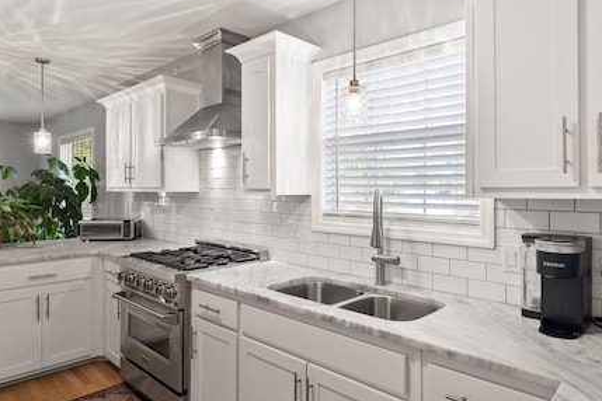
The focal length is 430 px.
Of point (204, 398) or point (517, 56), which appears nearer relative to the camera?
point (517, 56)

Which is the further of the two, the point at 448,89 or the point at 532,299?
the point at 448,89

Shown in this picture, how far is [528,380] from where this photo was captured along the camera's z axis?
1.35 metres

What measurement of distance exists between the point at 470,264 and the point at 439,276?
0.17 meters

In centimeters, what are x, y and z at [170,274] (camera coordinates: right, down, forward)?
(-78, 44, 250)

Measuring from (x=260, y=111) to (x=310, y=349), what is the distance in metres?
1.46

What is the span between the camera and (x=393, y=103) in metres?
2.41

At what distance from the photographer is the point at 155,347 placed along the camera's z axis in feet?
8.91

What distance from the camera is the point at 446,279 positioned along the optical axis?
2.21m

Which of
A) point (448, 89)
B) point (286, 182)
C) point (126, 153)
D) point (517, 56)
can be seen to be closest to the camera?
point (517, 56)

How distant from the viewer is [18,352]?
9.89 ft

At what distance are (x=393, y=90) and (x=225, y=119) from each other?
1.13m

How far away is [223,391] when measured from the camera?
2.31 m

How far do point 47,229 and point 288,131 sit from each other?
317 cm

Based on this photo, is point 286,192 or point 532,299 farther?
point 286,192

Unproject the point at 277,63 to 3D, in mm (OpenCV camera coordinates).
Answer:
(-149, -830, 2559)

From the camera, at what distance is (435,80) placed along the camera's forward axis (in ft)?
7.34

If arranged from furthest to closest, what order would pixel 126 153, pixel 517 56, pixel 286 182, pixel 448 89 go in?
pixel 126 153 → pixel 286 182 → pixel 448 89 → pixel 517 56

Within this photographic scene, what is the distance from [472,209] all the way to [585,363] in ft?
2.89

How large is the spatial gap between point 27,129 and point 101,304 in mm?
4928

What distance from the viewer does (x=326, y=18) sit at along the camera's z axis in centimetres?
270

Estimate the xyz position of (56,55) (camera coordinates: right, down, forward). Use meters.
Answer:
(-2.11, -1.26, 3.50)

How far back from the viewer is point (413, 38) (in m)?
2.28
